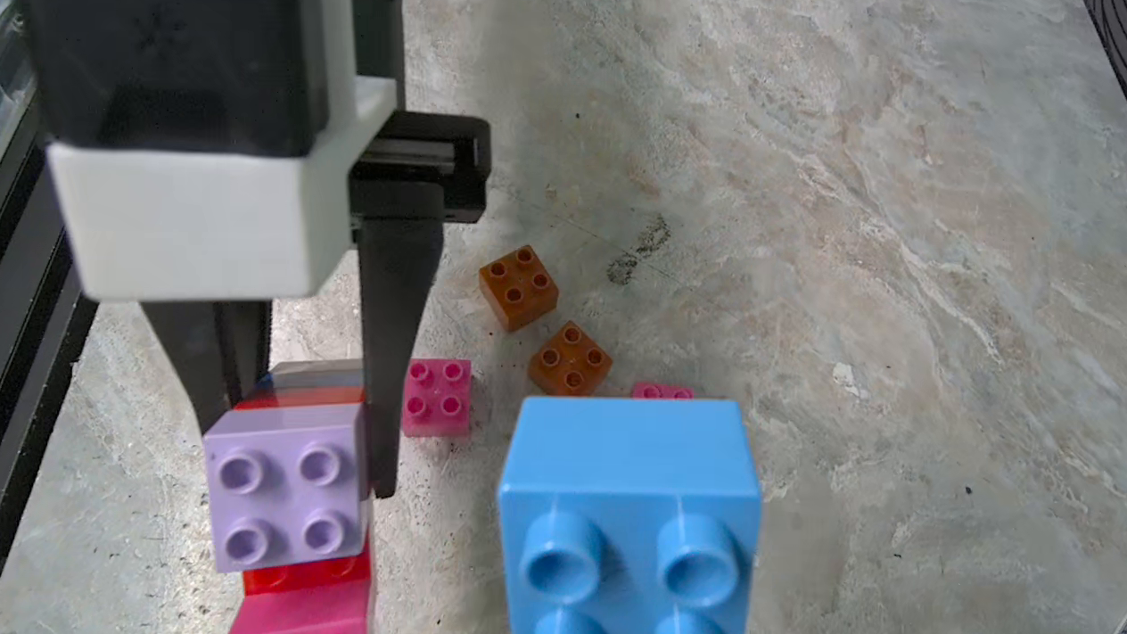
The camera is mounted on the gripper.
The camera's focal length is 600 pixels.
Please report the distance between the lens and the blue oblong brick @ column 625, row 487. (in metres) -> 0.08
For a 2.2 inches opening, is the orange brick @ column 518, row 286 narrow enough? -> Yes.
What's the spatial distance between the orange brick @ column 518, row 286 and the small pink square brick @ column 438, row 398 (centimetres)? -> 7
